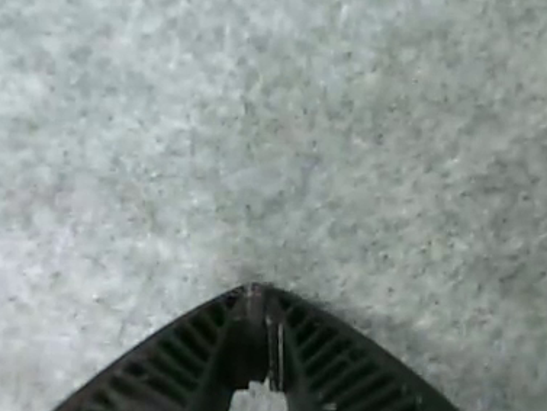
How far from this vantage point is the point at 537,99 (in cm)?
10.9

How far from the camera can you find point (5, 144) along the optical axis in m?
0.114

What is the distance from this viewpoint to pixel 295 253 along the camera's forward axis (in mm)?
120

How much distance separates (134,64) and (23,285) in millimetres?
46

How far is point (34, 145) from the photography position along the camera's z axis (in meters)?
0.114

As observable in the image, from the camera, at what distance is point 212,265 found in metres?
0.121

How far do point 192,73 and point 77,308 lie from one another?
0.161 feet

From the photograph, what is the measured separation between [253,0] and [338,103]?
0.072ft

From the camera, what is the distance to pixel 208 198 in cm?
11.6

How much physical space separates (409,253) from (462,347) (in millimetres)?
22

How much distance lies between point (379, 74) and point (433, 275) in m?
0.038

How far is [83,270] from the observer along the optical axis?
4.79 inches

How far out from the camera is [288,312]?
11.4cm

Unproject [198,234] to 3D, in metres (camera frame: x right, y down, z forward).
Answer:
(-0.013, 0.005, 0.119)

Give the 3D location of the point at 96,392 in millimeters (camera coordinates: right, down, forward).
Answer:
(-24, 26, 94)

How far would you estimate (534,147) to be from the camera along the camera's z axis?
112 mm

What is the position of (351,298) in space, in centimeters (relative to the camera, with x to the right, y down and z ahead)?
(1.4, 1.7, 12.2)

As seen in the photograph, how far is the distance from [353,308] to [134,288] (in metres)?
0.040
